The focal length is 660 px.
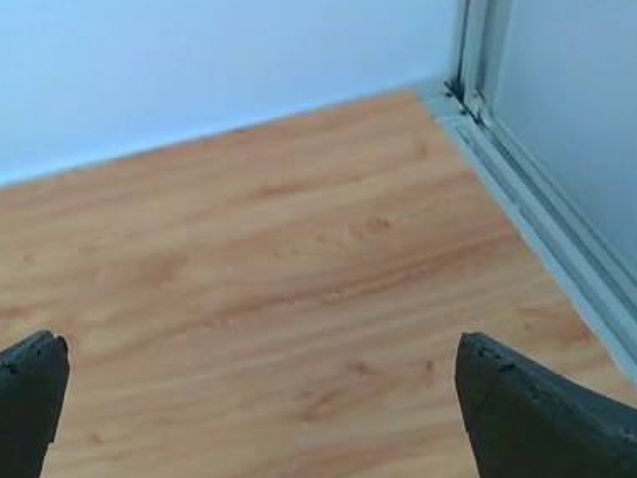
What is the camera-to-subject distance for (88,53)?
0.51 m

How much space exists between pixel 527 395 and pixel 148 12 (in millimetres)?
466

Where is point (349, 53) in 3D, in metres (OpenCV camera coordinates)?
(0.026, -0.161, 0.583)

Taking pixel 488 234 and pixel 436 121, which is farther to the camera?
pixel 436 121

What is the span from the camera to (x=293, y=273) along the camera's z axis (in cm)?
45.0

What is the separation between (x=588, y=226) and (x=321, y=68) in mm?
255

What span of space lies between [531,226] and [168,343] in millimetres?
271

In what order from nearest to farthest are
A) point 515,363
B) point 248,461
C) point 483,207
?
point 515,363 → point 248,461 → point 483,207

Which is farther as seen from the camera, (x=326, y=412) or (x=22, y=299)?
(x=22, y=299)

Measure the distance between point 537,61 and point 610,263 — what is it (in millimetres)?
168

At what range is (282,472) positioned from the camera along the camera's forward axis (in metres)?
0.35

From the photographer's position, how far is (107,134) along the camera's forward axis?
21.92 inches

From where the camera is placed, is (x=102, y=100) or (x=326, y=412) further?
(x=102, y=100)

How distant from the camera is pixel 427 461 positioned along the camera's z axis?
35.2cm

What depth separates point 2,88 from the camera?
0.50 meters

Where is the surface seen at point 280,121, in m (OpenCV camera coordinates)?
(-0.034, -0.102, 0.576)

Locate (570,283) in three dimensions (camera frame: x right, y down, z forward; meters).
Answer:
(0.162, 0.030, 0.439)

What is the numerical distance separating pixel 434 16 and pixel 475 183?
0.568 ft

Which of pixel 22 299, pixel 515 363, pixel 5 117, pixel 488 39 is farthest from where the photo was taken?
pixel 488 39

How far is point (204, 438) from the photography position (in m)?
0.37

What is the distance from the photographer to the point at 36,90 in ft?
1.68

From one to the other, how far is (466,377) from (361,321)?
272 millimetres

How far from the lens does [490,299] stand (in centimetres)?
42.8
